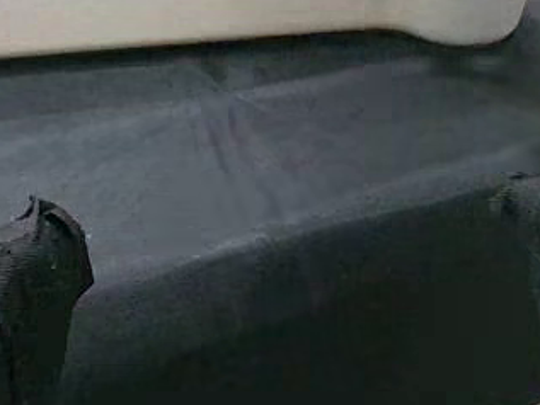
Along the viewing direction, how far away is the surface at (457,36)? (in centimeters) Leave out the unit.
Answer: 27.6
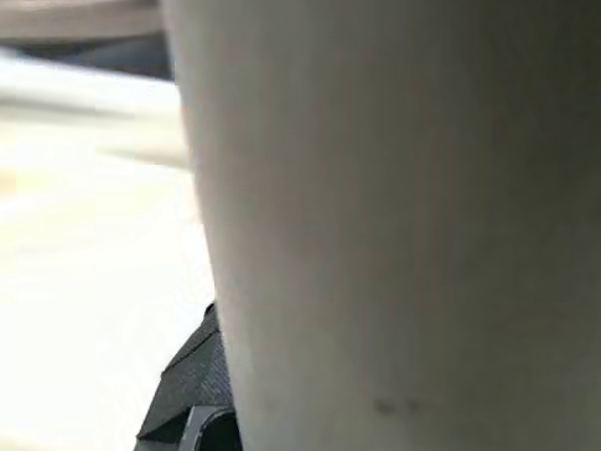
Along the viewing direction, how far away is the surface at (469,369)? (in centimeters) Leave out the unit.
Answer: 4.9
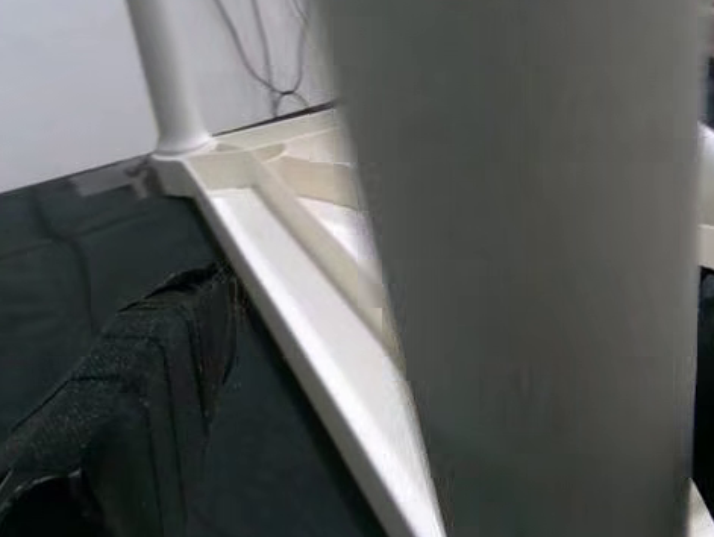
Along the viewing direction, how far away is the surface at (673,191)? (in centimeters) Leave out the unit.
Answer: 5.7
